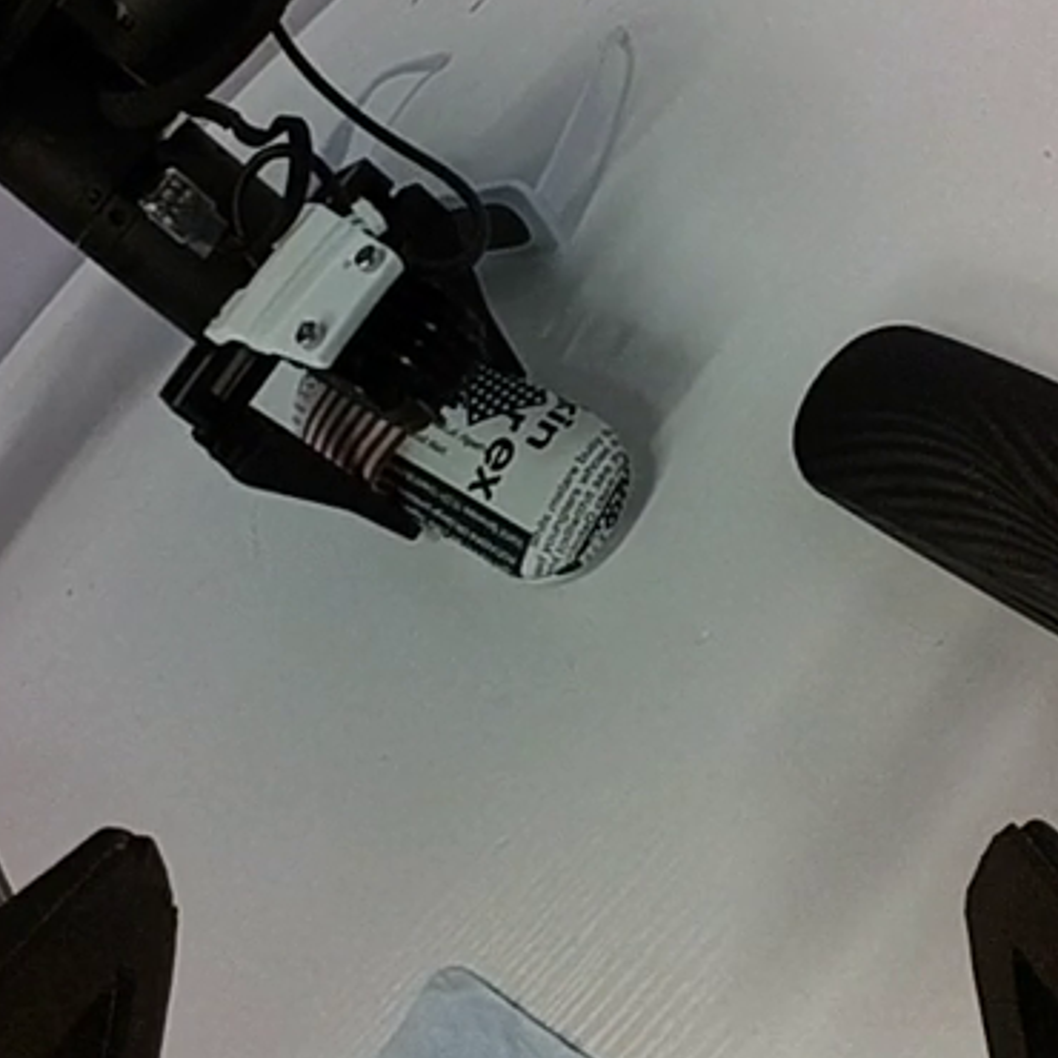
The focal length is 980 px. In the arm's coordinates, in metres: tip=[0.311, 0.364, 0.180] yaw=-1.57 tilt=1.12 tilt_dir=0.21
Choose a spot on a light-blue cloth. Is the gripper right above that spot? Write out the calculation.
Light-blue cloth: pixel (464, 1030)
Where the gripper would land: (843, 948)
Error right in the image ~ -0.117 m
Error up in the image ~ -0.020 m
Image right, in the arm's axes = (cos(yaw), sin(yaw)) = (cos(-1.57), sin(-1.57)) = (0.001, -1.000)
Image up, in the arm's axes = (-sin(yaw), cos(yaw)) = (1.000, 0.001)
Move = error right * image right + error up * image up = -0.117 * (0.001, -1.000) + (-0.020) * (1.000, 0.001) = (-0.020, 0.117) m
New position = tip + move = (0.311, 0.364) + (-0.020, 0.117) = (0.291, 0.481) m
Distance to move = sqrt((-0.020)**2 + 0.117**2) = 0.119 m
Lined up (within 0.02 m)? 0.119 >= 0.02, so no
